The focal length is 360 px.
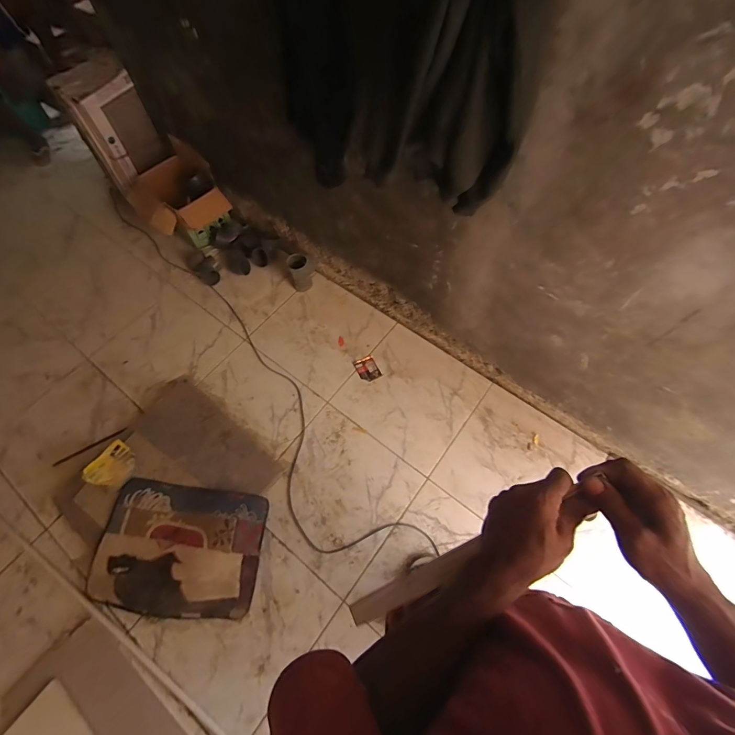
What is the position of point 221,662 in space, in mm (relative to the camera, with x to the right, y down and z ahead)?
(-458, 926, 1135)

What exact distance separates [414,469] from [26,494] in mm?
1526

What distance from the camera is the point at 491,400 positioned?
152.3cm

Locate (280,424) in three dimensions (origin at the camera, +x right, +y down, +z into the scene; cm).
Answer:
(-35.8, 23.6, 148.5)

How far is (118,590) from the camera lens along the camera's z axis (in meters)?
1.190

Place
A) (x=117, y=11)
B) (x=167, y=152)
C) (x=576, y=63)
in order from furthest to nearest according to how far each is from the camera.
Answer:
(x=167, y=152)
(x=117, y=11)
(x=576, y=63)

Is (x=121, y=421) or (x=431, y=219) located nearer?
(x=431, y=219)

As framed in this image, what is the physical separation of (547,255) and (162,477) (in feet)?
4.791

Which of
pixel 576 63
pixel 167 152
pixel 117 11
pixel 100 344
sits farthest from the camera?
pixel 167 152

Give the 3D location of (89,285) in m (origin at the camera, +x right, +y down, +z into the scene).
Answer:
(-1.442, -0.425, 1.876)

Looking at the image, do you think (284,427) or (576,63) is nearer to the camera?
(576,63)

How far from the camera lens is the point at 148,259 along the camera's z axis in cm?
192.0

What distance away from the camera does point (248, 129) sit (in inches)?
52.65

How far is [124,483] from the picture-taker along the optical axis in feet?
4.268

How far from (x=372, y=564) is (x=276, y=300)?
1.214 metres

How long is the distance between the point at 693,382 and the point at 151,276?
223.0 cm

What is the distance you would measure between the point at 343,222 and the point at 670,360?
1108 millimetres

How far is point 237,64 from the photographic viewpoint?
1.113m

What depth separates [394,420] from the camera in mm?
1488

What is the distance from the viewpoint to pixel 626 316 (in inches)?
35.82

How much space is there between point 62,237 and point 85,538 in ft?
5.481

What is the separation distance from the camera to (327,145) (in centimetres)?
102.2

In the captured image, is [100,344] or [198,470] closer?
[198,470]
